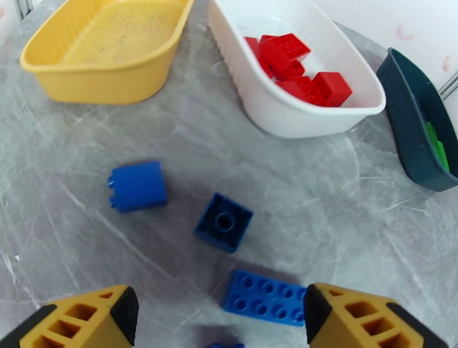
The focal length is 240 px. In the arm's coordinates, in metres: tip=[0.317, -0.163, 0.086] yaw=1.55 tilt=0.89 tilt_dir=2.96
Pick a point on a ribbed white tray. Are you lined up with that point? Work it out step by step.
Ribbed white tray: pixel (297, 122)
Spot straight below the gripper: (202, 286)
Error right in the image ≈ 0.069 m
Error up in the image ≈ 0.123 m
Image right, in the arm's axes = (cos(yaw), sin(yaw)) = (cos(1.55), sin(1.55)) = (0.021, 1.000)
Image up, in the arm's axes = (-sin(yaw), cos(yaw)) = (-1.000, 0.021)
Move = error right · image right + error up · image up = 0.069 · (0.021, 1.000) + 0.123 · (-1.000, 0.021) = (-0.122, 0.072) m
Goal = tip + move = (0.317, -0.163) + (-0.122, 0.072) = (0.195, -0.091) m
Length of the move = √((-0.122)² + 0.072²) = 0.142 m
Lined up (within 0.02 m)? 0.142 ≥ 0.02, so no
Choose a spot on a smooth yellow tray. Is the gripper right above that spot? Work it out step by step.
Smooth yellow tray: pixel (97, 86)
Spot straight below the gripper: (202, 286)
Error right in the image ≈ -0.098 m
Error up in the image ≈ 0.145 m
Image right, in the arm's axes = (cos(yaw), sin(yaw)) = (cos(1.55), sin(1.55)) = (0.021, 1.000)
Image up, in the arm's axes = (-sin(yaw), cos(yaw)) = (-1.000, 0.021)
Move = error right · image right + error up · image up = -0.098 · (0.021, 1.000) + 0.145 · (-1.000, 0.021) = (-0.147, -0.095) m
Goal = tip + move = (0.317, -0.163) + (-0.147, -0.095) = (0.170, -0.258) m
Length of the move = √((-0.147)² + (-0.095)²) = 0.175 m
Lined up (within 0.02 m)? 0.175 ≥ 0.02, so no
